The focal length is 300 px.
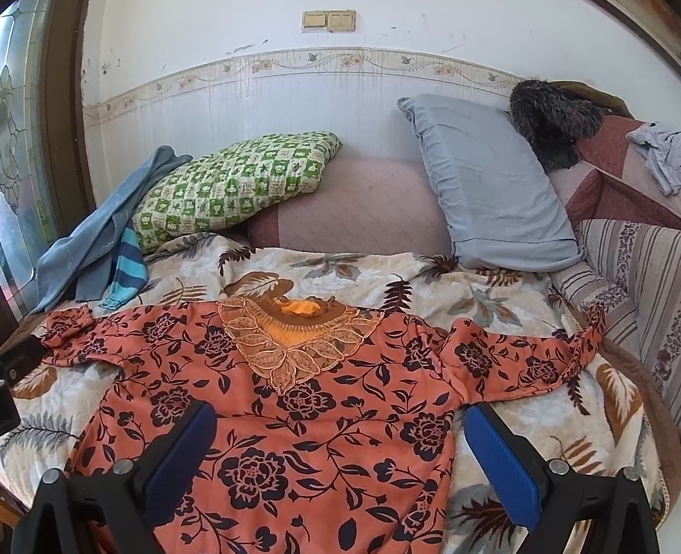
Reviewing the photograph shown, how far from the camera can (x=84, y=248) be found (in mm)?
522

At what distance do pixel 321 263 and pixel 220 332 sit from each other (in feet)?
0.993

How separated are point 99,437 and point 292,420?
0.878 feet

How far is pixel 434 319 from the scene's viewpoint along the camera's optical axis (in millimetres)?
524

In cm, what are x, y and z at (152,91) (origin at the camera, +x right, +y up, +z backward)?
(-73.1, 76.9, -84.8)

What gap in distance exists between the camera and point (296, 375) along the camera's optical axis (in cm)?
39.6

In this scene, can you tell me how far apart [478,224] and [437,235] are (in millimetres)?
138

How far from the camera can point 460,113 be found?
0.732 metres

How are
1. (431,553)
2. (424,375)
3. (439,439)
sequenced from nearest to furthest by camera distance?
(431,553) → (439,439) → (424,375)

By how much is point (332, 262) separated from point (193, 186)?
0.404 metres

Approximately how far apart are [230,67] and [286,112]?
285mm

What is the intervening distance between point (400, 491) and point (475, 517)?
0.088 meters

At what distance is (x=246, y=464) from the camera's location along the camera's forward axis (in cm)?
26.2

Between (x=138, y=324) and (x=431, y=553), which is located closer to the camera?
(x=431, y=553)

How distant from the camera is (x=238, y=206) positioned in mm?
681

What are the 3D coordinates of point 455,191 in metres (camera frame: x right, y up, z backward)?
(0.262, 0.203, -0.640)

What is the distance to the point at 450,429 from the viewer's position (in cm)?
28.8

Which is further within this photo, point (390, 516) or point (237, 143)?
point (237, 143)

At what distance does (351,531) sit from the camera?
8.05 inches

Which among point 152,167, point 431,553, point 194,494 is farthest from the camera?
point 152,167

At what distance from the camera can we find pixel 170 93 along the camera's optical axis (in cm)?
86.0

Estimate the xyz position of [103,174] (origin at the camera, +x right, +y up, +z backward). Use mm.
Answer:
(-1078, 514, -1005)
